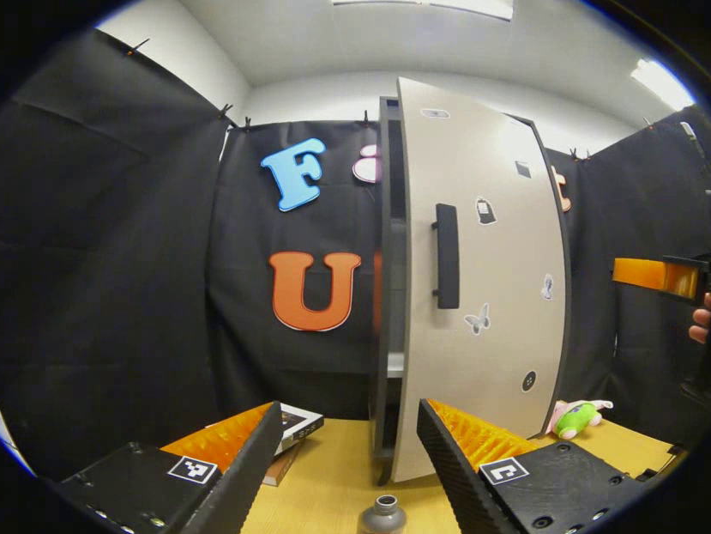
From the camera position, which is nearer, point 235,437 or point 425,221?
point 235,437

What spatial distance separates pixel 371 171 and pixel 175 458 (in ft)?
3.446

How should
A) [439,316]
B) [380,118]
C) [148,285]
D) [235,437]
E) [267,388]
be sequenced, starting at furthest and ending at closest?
1. [267,388]
2. [148,285]
3. [380,118]
4. [439,316]
5. [235,437]

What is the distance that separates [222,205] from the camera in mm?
918

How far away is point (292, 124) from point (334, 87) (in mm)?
788

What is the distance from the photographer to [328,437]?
0.651 meters

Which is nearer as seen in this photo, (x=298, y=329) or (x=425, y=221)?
(x=425, y=221)

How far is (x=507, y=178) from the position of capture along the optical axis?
0.395m

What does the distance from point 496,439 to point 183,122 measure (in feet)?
3.903

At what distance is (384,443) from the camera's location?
419 millimetres

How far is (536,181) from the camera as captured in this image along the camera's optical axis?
0.416 meters

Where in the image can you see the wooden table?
(327, 496)

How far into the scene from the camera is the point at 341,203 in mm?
950

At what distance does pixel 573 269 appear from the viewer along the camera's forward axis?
2.679 ft

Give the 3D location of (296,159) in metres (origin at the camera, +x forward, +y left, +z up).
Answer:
(1.004, 0.235, 0.491)

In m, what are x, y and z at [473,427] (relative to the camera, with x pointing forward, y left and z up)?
(0.102, -0.057, -0.087)

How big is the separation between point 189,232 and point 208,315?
0.328 meters

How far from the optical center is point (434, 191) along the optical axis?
1.172ft
